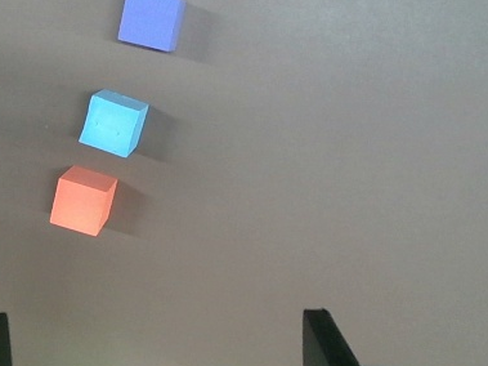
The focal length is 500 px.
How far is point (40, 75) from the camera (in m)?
0.65
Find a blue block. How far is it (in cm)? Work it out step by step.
Pixel: (153, 14)
Edges: (123, 13), (179, 26)
Span in pixels = sqrt((179 - 123)^2 + (26 - 13)^2) = 57 px
Actual span: about 6.5 cm
Distance = focal length * actual span / span in pixels = 500 * 6.5 / 57 = 57.0 cm
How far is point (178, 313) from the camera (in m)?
0.69
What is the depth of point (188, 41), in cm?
61.6
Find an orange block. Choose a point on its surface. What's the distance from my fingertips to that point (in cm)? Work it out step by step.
Where the fingertips would meet: at (157, 320), depth: about 16.4 cm
Orange block: at (85, 191), depth: about 60.9 cm
Forward = object depth - fingertip depth = 60.9 - 16.4 = 44.5 cm
Right of the fingertips: about -11.7 cm
Down from the fingertips: about 0.5 cm
Total distance = sqrt(forward^2 + right^2 + down^2) = sqrt(44.5^2 + (-11.7)^2 + 0.5^2) = 46.0 cm
